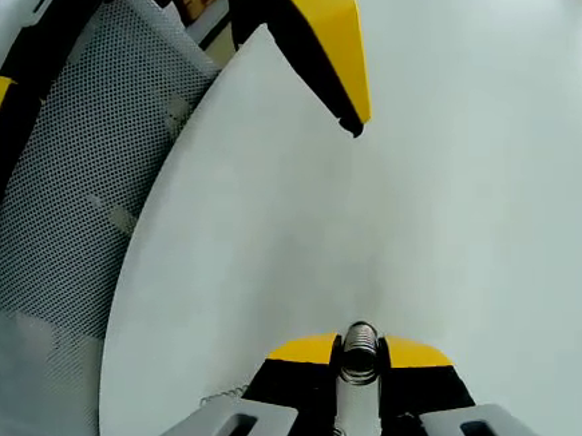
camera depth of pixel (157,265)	0.200m
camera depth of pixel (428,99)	0.179m
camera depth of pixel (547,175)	0.140m
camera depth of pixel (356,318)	0.155m
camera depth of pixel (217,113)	0.223m
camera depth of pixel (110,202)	0.218m
